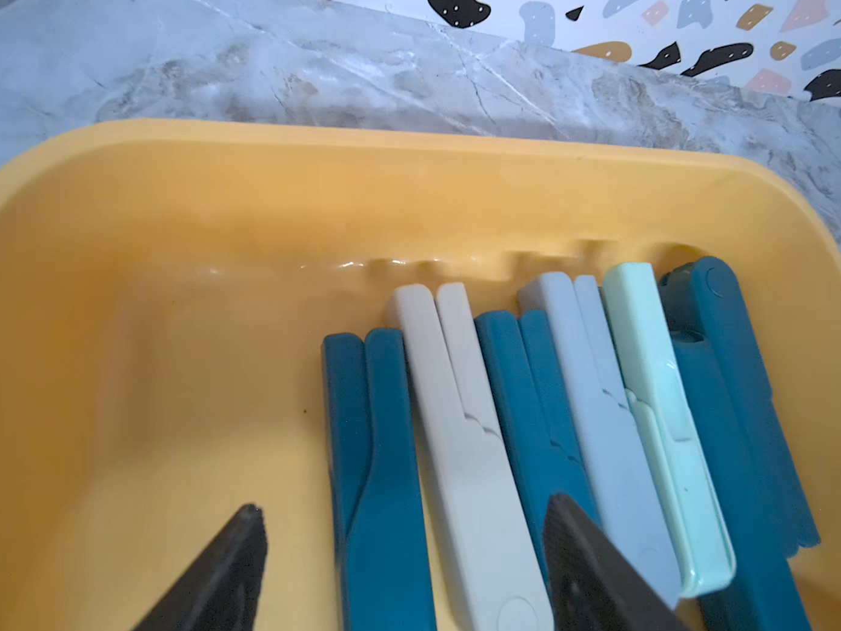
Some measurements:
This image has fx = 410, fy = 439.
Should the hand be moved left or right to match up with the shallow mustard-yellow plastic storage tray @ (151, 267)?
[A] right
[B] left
[B]
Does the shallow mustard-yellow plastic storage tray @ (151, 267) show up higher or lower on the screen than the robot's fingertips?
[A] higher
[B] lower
[A]
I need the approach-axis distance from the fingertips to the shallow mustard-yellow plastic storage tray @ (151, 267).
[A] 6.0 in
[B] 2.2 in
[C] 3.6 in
[C]
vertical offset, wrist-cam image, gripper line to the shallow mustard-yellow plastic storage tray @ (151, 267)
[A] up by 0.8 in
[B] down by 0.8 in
[A]
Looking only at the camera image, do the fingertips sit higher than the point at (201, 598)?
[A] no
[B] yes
[B]
